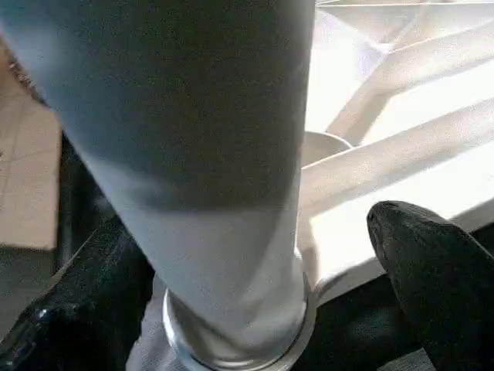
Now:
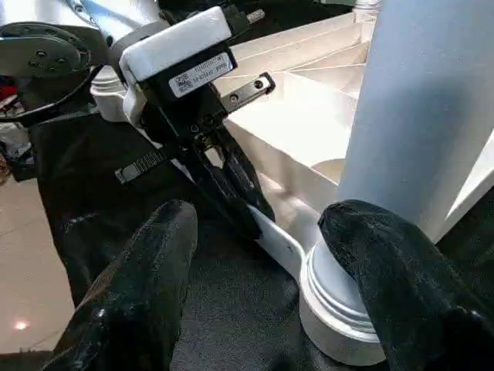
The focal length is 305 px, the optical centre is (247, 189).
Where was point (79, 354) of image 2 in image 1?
on the gripper
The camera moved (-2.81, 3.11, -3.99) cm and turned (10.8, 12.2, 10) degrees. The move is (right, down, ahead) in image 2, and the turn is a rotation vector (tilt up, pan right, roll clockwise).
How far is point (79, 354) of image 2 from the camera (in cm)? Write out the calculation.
In image 1: it moves with the camera, so can't triangulate
Depth ~ 5.8 cm
